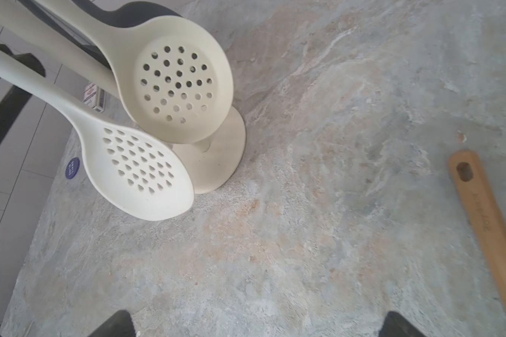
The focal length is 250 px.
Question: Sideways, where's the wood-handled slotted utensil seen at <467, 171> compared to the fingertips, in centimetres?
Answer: 18.4 centimetres to the right

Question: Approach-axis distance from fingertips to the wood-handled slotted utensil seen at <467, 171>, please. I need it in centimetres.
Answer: 13.9 centimetres

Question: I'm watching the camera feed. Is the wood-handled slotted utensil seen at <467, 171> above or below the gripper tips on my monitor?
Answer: above

